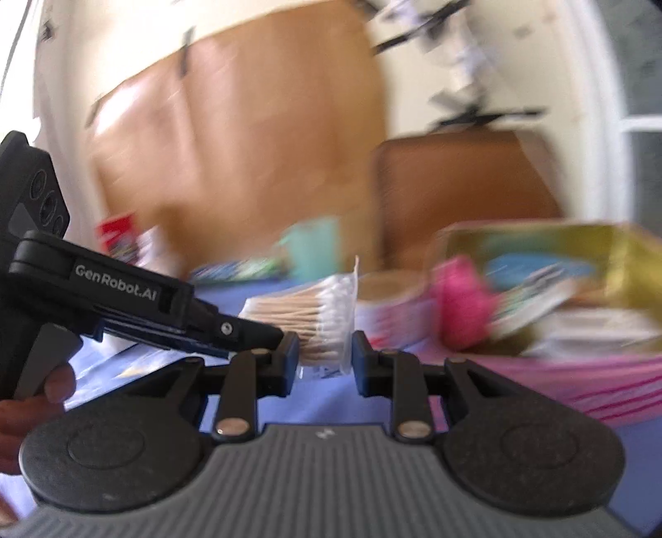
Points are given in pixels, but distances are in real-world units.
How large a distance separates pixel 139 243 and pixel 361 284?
50.6 centimetres

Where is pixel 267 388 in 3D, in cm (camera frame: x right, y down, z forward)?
(-1.8, 4.0, 9.0)

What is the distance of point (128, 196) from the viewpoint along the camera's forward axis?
0.65m

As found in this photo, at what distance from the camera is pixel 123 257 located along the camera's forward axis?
54.9cm

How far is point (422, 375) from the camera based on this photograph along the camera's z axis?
8.0 cm

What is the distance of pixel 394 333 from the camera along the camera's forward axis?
276mm

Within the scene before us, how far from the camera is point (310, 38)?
1.510 feet

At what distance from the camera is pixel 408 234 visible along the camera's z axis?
518mm

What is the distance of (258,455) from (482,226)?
1.390 ft

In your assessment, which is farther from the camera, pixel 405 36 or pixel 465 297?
pixel 405 36

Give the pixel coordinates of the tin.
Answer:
[600, 248]

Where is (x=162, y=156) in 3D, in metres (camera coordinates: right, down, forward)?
(-0.373, -0.243, 0.602)

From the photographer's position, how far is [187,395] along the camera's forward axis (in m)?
0.07

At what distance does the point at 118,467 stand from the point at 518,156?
0.59 m

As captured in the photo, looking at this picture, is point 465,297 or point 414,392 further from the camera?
point 465,297

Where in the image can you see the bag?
(315, 315)

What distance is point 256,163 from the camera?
57.0 cm

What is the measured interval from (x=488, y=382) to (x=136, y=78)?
2.763 feet

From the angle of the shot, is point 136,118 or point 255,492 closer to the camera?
point 255,492
